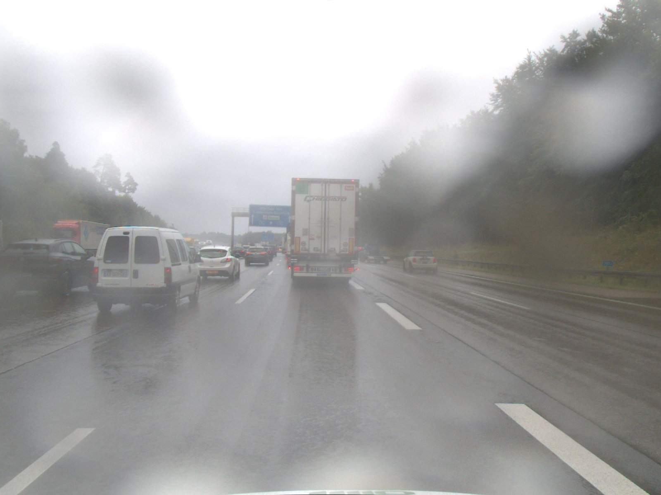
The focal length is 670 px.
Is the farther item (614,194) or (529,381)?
(614,194)

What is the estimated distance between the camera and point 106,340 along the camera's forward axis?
46.9 ft

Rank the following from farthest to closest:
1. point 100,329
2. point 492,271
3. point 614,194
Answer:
point 492,271 → point 614,194 → point 100,329

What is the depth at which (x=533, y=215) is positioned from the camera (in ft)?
230

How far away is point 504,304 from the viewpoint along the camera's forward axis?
59.9ft

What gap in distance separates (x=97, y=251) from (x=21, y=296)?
189 inches

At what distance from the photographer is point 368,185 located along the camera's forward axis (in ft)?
83.6

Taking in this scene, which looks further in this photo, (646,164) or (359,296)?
(646,164)

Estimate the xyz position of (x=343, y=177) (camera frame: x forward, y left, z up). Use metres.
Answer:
(25.41, -0.51, 2.56)

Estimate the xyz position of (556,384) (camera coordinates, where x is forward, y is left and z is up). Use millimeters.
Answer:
(7579, -2559, -1483)

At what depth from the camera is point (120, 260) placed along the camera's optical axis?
566 inches

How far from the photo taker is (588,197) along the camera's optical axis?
48.5m

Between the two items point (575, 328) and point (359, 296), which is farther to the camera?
point (359, 296)

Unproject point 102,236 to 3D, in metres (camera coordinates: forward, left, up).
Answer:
(14.39, 4.94, 0.23)

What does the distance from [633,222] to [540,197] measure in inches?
857

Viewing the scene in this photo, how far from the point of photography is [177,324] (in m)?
14.5

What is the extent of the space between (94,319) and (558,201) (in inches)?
1907

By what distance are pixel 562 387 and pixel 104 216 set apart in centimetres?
1044

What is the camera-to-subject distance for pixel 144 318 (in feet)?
47.0

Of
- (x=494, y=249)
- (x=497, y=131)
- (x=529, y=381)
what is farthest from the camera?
(x=497, y=131)

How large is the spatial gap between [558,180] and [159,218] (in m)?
47.1

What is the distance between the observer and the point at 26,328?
17.8 meters

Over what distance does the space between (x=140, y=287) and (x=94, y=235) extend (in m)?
1.40
